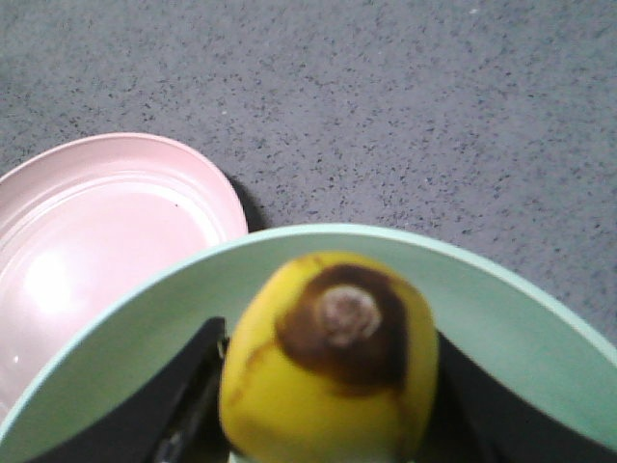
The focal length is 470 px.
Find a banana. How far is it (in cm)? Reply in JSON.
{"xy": [329, 380], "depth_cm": 6.5}
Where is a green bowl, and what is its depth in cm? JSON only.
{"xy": [532, 344], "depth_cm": 14.3}
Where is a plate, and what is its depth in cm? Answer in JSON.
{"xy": [106, 209], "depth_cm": 30.2}
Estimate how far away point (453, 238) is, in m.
0.257
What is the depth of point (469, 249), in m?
0.252
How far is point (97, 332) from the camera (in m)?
0.158
